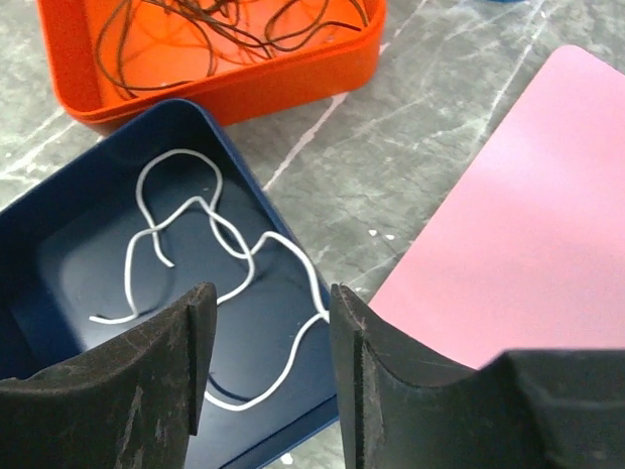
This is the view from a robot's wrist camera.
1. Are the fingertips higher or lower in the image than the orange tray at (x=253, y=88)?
Lower.
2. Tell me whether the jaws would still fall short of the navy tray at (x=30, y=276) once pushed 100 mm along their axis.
nope
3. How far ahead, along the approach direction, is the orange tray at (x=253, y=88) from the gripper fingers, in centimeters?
13.9 cm forward.
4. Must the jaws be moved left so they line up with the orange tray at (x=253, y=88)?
yep
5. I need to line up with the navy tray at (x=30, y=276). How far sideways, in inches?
6.5 in left.
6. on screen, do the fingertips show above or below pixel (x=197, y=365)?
Above.
